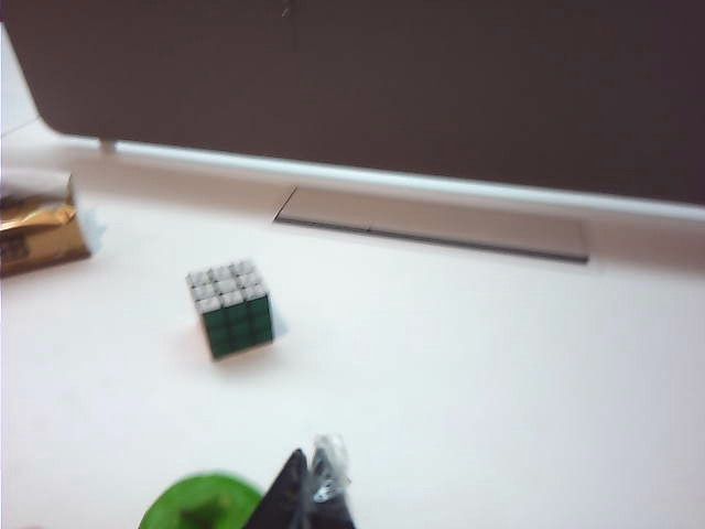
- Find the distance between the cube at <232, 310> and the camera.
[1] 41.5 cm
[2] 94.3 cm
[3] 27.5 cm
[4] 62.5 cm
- [1]
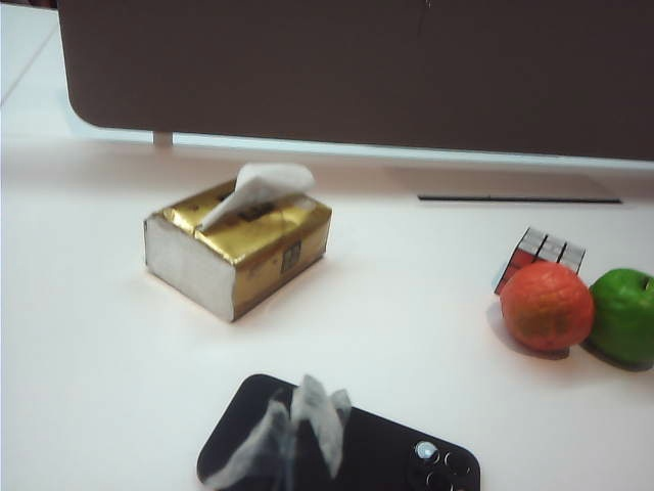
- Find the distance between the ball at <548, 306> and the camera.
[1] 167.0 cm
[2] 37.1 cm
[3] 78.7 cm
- [2]
